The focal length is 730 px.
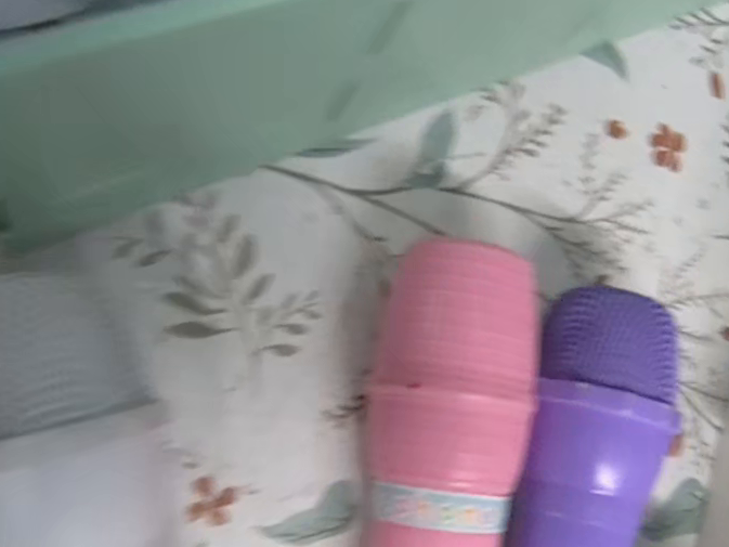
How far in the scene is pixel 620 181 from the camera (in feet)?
0.837

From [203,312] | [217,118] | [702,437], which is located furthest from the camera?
[702,437]

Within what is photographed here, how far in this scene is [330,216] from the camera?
0.723 feet

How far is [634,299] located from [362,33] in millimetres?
100

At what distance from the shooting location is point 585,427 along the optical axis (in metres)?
0.186

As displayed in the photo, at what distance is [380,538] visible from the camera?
7.11 inches

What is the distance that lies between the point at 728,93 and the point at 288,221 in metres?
0.182

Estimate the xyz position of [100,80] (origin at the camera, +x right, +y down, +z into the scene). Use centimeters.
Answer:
(-4.0, -2.7, 13.1)

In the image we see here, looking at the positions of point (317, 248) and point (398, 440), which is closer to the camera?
point (398, 440)

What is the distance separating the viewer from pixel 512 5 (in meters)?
0.180

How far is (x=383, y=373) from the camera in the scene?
0.618ft

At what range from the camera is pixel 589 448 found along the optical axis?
0.185 meters

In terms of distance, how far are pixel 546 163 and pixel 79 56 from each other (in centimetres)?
16.3

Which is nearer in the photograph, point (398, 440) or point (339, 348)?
point (398, 440)

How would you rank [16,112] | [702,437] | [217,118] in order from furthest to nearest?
[702,437]
[217,118]
[16,112]

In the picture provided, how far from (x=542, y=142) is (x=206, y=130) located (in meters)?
0.120

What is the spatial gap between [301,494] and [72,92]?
0.114 metres

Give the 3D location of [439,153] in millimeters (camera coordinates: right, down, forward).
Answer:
(25, -34, 235)

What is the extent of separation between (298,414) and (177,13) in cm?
11.0

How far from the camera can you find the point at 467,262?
185 millimetres

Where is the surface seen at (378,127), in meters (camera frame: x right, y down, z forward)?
(0.006, -0.040, 0.231)

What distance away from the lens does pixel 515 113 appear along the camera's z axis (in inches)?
9.70

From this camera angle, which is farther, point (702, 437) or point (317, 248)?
point (702, 437)
